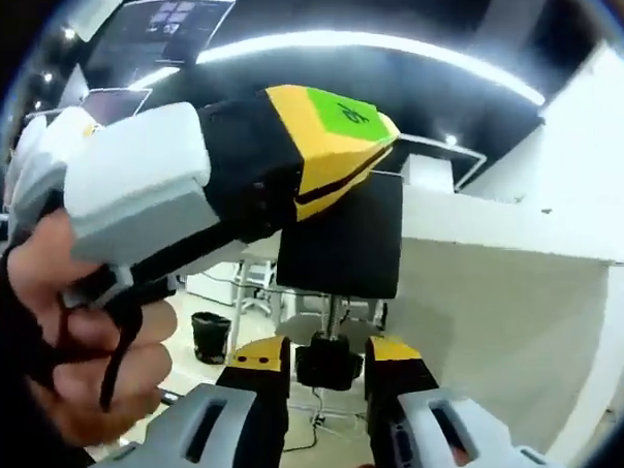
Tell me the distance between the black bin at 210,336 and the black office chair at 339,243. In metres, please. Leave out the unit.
1.40

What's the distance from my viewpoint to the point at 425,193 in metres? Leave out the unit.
0.09

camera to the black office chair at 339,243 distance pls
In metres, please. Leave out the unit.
0.08

